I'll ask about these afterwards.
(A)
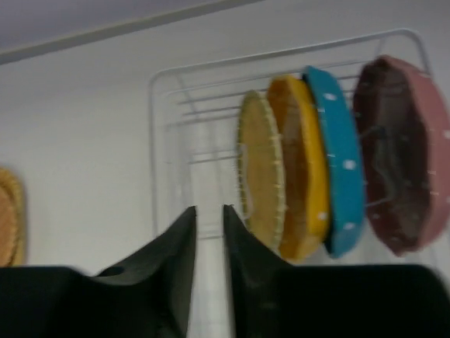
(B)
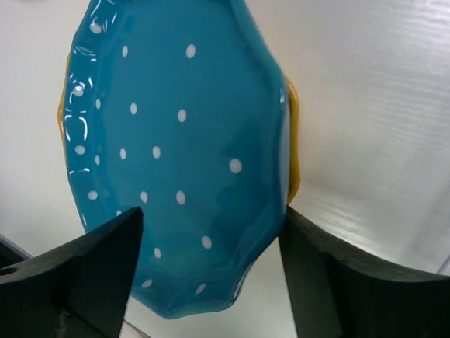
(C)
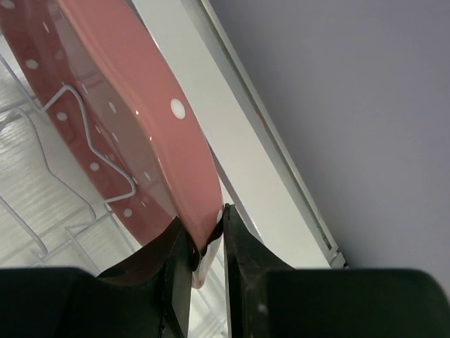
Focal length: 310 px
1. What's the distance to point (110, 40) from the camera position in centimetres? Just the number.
9.7
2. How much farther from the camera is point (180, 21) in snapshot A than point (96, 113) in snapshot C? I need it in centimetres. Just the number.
34.0
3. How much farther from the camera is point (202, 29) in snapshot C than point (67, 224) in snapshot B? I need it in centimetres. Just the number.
5.7
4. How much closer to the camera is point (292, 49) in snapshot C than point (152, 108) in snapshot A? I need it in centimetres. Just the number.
13.0
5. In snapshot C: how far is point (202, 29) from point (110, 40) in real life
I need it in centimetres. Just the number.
29.0
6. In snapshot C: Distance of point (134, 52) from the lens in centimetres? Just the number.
10.1
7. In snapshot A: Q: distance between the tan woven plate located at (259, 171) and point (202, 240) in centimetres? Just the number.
15.0
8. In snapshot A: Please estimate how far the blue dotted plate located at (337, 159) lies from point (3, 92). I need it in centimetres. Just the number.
58.5
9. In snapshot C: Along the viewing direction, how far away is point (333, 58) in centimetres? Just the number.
32.5
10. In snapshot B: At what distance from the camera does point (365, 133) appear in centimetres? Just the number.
17.0
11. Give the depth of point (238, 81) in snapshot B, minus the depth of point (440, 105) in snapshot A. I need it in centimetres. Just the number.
-6.4
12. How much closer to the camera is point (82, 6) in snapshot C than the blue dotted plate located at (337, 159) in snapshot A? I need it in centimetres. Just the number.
13.1
